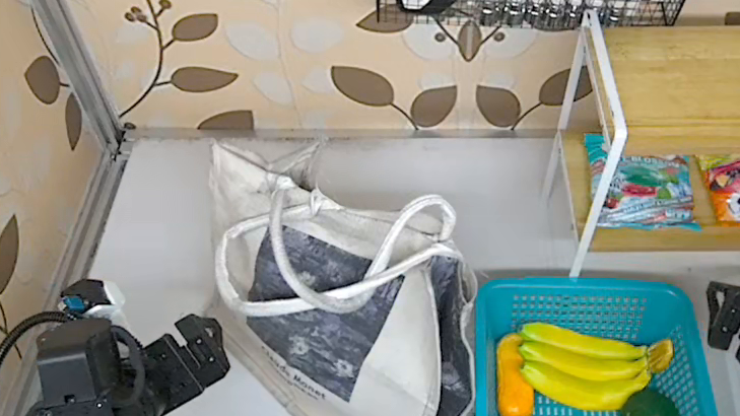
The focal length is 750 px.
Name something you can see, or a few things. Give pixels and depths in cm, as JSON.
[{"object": "white wooden shelf rack", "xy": [666, 87], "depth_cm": 81.8}, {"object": "red green candy bag", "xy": [649, 192], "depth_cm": 90.5}, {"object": "green banana bunch", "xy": [567, 366], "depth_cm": 91.6}]
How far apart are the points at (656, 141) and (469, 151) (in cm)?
49.9
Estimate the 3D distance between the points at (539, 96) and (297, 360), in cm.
59.9
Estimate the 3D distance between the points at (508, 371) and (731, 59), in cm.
44.8
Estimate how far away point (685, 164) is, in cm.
95.1
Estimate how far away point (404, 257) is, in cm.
77.8
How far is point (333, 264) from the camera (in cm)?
83.8
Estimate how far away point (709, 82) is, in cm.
82.4
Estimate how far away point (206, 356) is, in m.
0.705
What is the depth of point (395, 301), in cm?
83.8
